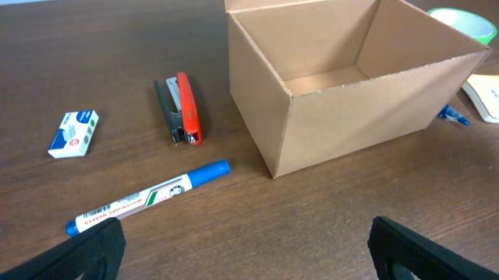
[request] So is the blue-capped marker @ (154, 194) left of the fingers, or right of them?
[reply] Easy: left.
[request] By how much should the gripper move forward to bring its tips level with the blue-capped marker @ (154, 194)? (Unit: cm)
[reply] 10.1cm.
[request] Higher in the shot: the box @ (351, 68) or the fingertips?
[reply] The box @ (351, 68) is higher in the shot.
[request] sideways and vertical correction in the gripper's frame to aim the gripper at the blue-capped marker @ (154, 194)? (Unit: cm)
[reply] You'd move 8.1cm left and 6.3cm down.
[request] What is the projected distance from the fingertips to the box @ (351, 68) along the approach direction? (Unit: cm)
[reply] 29.4cm forward.
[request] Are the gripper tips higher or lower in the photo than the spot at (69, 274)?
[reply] In the photo, the gripper tips appear higher than the spot at (69, 274).
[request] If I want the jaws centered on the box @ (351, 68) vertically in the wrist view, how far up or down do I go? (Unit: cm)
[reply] Shift 0.7cm up to line up.
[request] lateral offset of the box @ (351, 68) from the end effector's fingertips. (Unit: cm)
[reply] It's 14.2cm right.
